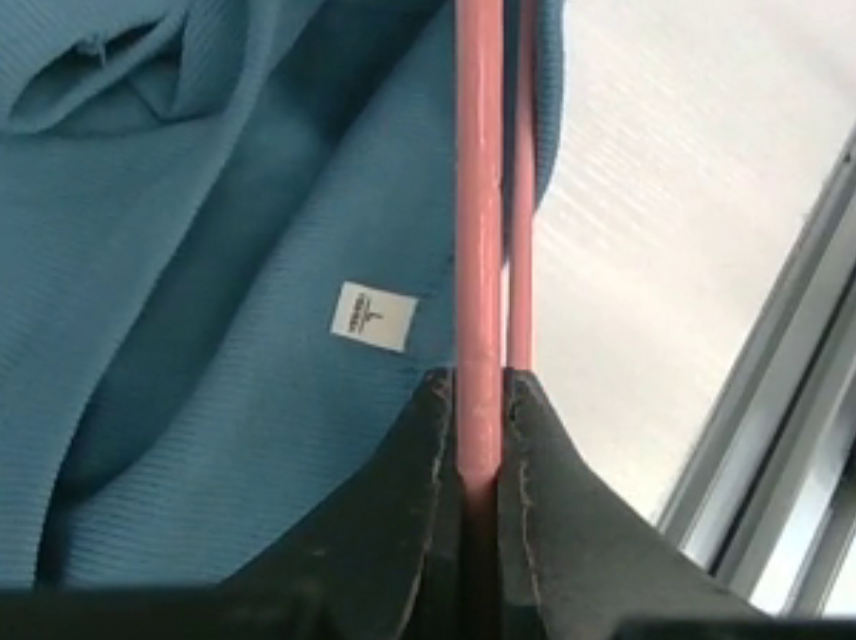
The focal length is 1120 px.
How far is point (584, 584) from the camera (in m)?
0.079
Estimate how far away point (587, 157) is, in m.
0.302
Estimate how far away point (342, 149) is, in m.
0.230
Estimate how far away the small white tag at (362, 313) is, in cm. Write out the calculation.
Real size ≈ 1.5 cm
Edges: (336, 307), (410, 326)
Size in the image = √((410 - 336)² + (326 - 307)²) = 76 px
Depth = focal length × real size / size in the image = 1120 × 1.5 / 76 = 22.1 cm
